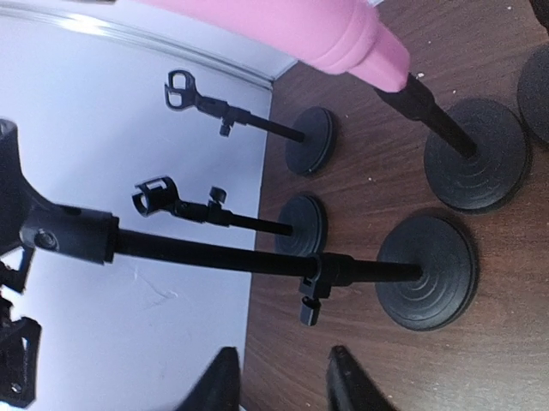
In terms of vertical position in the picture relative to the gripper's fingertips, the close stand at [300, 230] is further up.
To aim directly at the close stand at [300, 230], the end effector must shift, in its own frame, down.
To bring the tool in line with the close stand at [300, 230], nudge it right.
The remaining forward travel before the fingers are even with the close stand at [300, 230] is 0.295 m.
